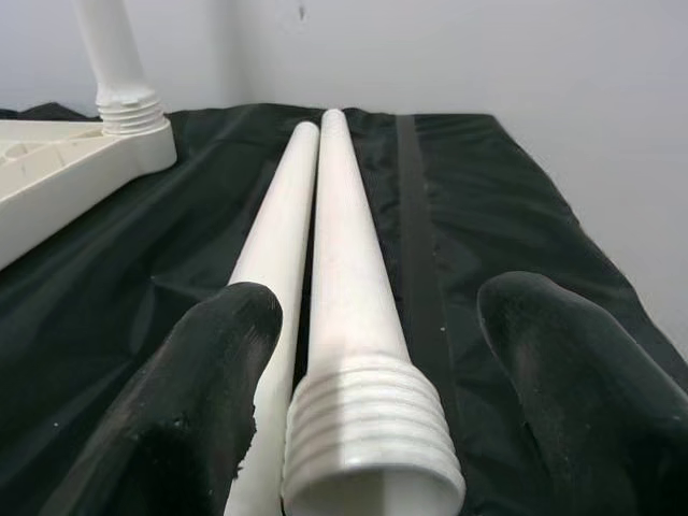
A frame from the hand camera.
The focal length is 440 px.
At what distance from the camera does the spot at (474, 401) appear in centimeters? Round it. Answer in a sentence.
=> I'd estimate 16cm.
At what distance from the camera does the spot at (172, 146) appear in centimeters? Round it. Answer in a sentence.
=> I'd estimate 38cm.
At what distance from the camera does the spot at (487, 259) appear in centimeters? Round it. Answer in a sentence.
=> I'd estimate 24cm.
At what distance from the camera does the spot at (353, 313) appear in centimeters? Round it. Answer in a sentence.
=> I'd estimate 15cm.
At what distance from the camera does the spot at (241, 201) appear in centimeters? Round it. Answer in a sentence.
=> I'd estimate 31cm.
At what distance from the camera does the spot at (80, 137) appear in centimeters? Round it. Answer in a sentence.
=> I'd estimate 38cm.
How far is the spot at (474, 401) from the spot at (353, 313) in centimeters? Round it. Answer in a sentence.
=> It's about 6cm.
